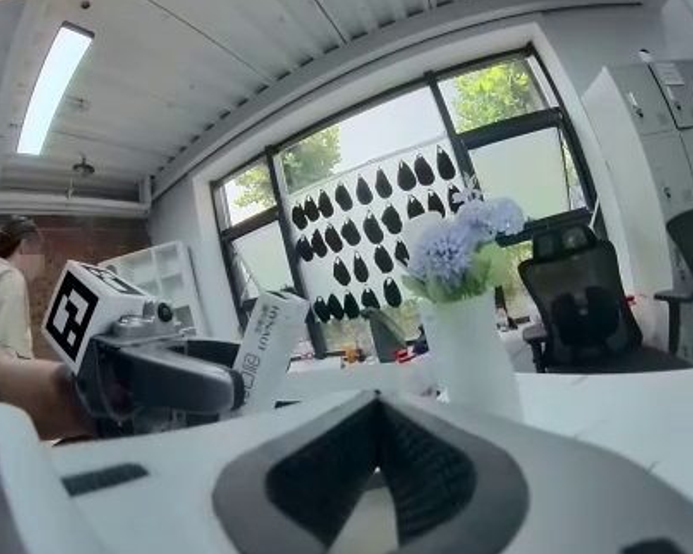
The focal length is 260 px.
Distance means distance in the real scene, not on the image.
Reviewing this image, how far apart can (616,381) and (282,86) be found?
268.2cm

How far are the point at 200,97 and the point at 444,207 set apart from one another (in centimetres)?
229.9

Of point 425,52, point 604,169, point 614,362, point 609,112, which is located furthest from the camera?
point 425,52

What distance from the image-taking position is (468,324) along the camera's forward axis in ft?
0.82

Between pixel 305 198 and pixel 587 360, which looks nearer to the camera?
pixel 587 360

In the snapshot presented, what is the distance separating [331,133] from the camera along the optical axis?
2.29 metres

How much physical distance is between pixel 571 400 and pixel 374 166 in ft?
7.08

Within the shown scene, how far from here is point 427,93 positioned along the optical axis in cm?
187.1

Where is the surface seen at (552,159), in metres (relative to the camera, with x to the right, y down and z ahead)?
(1.589, -0.930, 1.532)

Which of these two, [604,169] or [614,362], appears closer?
[614,362]

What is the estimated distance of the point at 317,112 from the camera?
6.988ft

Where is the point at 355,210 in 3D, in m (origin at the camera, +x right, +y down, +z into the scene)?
(0.068, -0.584, 2.251)

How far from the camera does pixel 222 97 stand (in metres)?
1.97

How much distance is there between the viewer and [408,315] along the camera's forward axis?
2.16 metres

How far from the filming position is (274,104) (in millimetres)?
2004

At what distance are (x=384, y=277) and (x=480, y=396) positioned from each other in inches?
77.74

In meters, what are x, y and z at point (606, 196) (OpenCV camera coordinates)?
(1.749, -0.545, 1.204)

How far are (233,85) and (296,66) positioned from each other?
22.30 inches

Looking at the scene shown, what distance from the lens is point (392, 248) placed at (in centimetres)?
213.6

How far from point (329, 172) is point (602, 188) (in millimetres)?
2252

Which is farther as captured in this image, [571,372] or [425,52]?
[425,52]

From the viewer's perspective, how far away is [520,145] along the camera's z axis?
1.62m

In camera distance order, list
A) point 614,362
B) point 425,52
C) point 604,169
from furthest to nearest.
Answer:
point 425,52, point 604,169, point 614,362
